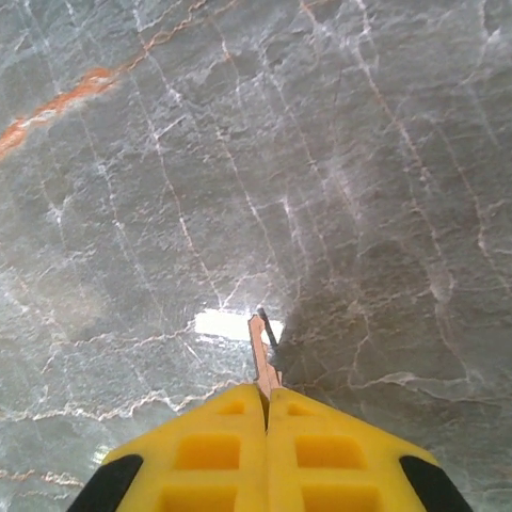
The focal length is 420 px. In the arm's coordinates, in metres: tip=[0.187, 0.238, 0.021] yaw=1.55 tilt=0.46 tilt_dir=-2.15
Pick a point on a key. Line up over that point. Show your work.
Key: pixel (262, 347)
Going straight down, the gripper lands at: (284, 391)
Error right in the picture ≈ -0.006 m
Error up in the picture ≈ 0.011 m
Picture right, in the arm's axes = (cos(yaw), sin(yaw)) = (cos(1.55), sin(1.55)) = (0.021, 1.000)
Picture up, in the arm's axes = (-sin(yaw), cos(yaw)) = (-1.000, 0.021)
Move = error right * picture right + error up * picture up = -0.006 * (0.021, 1.000) + 0.011 * (-1.000, 0.021) = (-0.011, -0.006) m
Target = tip + move = (0.187, 0.238) + (-0.011, -0.006) = (0.176, 0.232) m
Length of the move = sqrt((-0.011)^2 + (-0.006)^2) = 0.013 m
Lined up before moving (within 0.02 m)? 0.013 < 0.02, so yes
